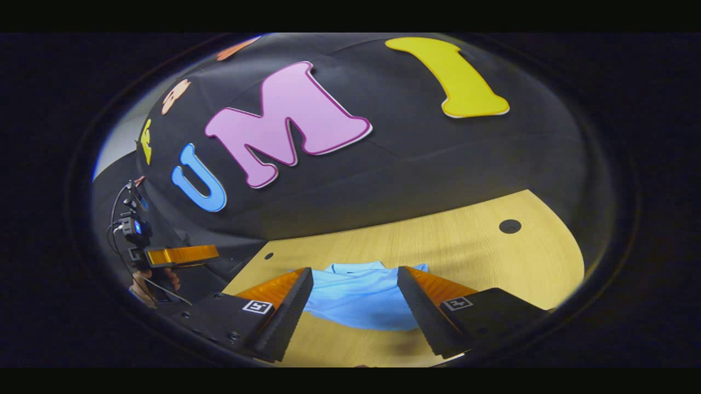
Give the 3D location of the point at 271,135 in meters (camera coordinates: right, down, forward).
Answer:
(-0.177, -0.166, 0.332)

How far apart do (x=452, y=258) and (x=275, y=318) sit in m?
0.39

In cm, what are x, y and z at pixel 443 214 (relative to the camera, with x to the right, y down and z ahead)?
(28.5, 4.7, 48.5)

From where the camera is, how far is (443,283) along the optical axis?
95 millimetres

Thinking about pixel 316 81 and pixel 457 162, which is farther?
pixel 457 162

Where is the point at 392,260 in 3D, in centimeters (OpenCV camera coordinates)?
(10.8, 17.3, 42.0)

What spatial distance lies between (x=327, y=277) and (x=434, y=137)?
47.2cm

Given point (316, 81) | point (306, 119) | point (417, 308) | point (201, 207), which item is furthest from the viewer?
point (201, 207)

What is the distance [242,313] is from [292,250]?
70.2cm

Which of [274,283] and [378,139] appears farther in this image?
[378,139]

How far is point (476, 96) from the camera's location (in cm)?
22.0

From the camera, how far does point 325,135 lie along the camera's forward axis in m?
0.33

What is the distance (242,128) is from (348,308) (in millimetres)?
519

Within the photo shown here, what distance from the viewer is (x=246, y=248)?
2.296 ft

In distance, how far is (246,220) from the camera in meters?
0.57

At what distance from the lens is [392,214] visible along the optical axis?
0.49 m

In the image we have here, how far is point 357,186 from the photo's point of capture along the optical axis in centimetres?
43.0

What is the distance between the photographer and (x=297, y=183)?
43.7 centimetres

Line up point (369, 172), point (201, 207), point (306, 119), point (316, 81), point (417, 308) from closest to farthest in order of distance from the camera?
point (417, 308) → point (316, 81) → point (306, 119) → point (369, 172) → point (201, 207)

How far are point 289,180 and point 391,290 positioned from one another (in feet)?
1.27

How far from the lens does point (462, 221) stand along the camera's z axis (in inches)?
16.42

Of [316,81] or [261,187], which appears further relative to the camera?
[261,187]

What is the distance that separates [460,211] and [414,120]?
0.34m
